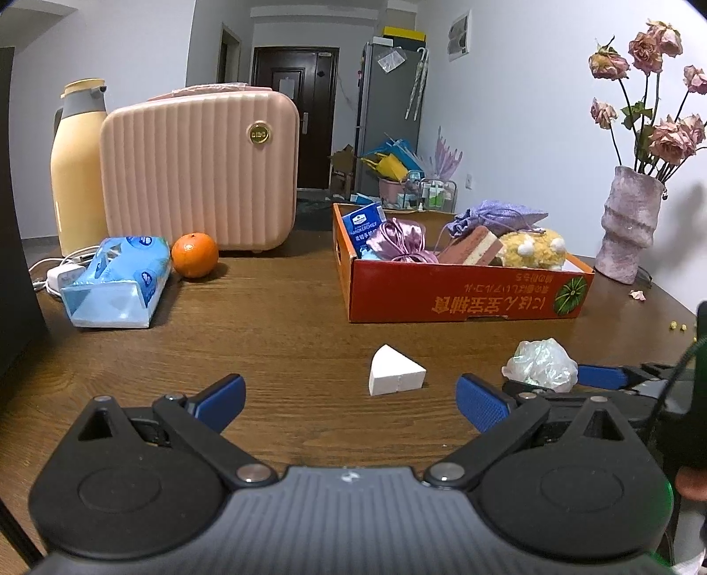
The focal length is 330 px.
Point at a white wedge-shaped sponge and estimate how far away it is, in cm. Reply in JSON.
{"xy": [395, 374], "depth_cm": 24.6}
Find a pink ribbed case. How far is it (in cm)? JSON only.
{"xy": [199, 168], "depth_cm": 39.1}
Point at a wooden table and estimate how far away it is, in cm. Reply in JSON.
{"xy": [274, 335], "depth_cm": 31.0}
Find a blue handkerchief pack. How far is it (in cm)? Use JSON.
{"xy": [364, 225], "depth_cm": 43.7}
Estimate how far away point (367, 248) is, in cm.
40.9
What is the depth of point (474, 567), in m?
0.034
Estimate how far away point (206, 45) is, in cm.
208.4
